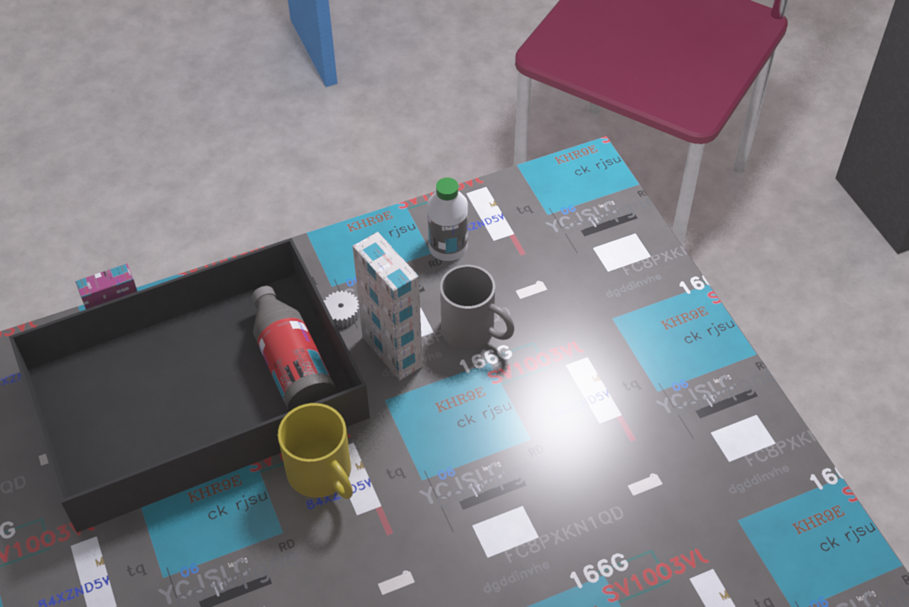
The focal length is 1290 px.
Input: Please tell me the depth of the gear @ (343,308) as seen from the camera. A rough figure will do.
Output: 172 cm.
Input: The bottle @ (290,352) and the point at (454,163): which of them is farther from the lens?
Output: The point at (454,163).
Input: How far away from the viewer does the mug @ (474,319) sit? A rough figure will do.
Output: 165 cm.
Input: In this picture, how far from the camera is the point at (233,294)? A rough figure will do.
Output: 175 cm.
